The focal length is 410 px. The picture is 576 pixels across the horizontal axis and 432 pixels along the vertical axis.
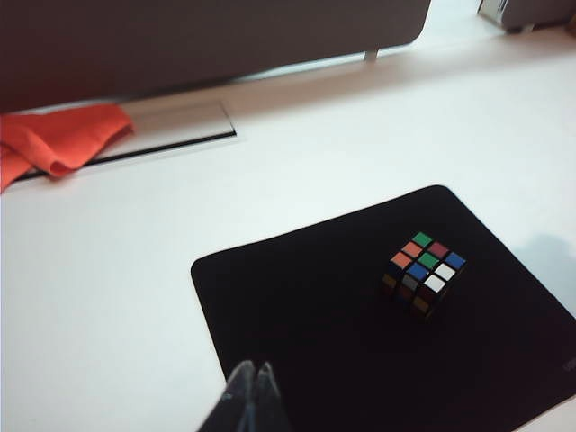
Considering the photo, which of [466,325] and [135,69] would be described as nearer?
[466,325]

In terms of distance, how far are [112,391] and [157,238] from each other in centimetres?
17.6

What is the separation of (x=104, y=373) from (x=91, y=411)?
33mm

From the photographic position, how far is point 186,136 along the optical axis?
61.7cm

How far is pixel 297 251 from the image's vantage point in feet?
1.59

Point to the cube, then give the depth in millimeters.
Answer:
(423, 276), 399 millimeters

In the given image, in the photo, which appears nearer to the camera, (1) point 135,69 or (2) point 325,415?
(2) point 325,415

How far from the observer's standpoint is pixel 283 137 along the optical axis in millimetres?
628

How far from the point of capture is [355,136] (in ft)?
2.09

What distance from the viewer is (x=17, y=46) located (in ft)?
1.75

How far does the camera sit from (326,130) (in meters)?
0.64

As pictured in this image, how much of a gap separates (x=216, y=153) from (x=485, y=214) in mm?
380

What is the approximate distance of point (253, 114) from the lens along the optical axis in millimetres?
662

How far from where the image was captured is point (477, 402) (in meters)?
0.38

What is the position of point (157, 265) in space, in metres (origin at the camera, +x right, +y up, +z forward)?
(-0.156, -0.054, 0.464)

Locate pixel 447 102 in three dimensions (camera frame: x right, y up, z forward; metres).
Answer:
(0.264, 0.200, 0.713)

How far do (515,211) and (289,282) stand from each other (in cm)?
32.3

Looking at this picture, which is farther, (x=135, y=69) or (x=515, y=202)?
(x=135, y=69)
